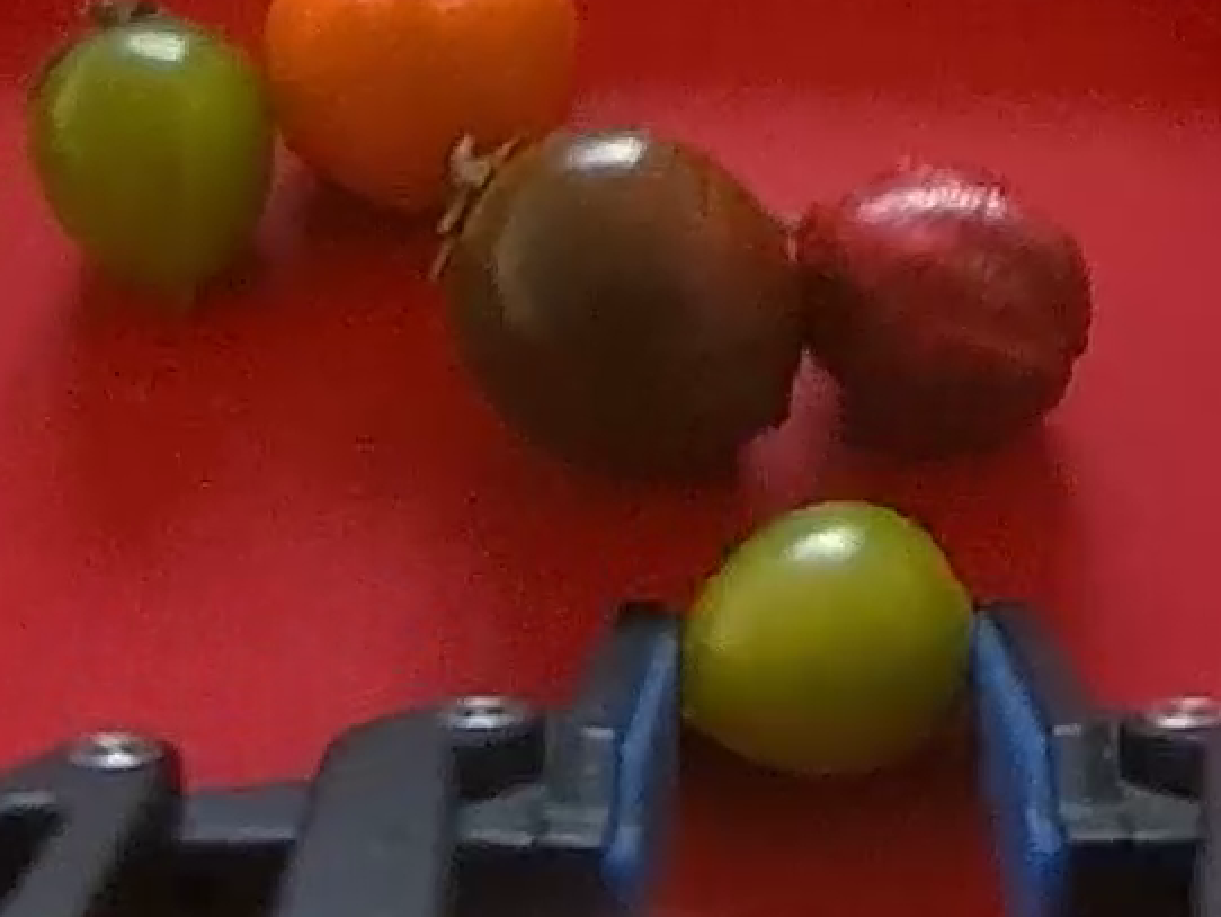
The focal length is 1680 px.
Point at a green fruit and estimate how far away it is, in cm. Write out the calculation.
Position in the image: (832, 622)
Edges: (826, 505), (826, 776)
Size in pixels = 776 - 505 = 271 px
Actual size ~ 2.5 cm
Distance from the camera = focal length * actual size / size in pixels = 1680 * 2.5 / 271 = 15.5 cm
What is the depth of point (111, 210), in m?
0.187
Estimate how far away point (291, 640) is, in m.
0.172
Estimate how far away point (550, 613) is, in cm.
17.7
